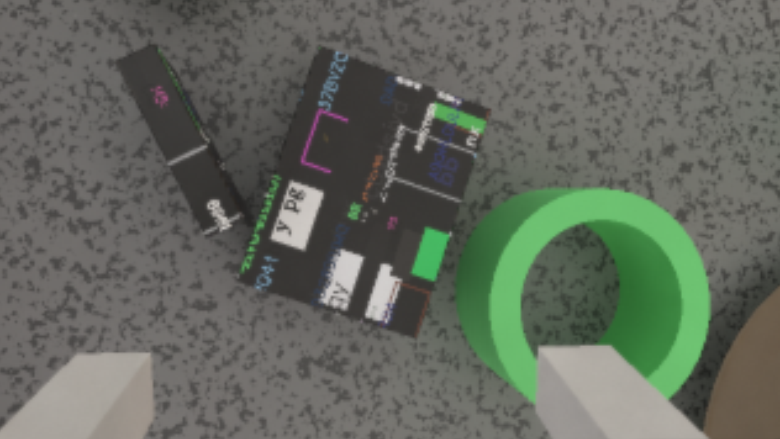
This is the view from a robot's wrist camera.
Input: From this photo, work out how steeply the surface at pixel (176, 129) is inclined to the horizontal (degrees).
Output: 1
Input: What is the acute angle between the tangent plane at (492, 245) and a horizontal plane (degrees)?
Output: 89
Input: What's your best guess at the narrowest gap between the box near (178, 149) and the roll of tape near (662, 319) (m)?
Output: 0.107
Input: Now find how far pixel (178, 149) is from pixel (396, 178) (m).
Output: 0.095
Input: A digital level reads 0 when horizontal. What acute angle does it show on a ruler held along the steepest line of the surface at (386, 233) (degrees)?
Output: 0
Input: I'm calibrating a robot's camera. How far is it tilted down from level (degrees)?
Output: 78
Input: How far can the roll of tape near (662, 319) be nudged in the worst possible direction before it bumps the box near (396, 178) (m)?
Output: 0.018
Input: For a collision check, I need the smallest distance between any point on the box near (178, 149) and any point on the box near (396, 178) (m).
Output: 0.004
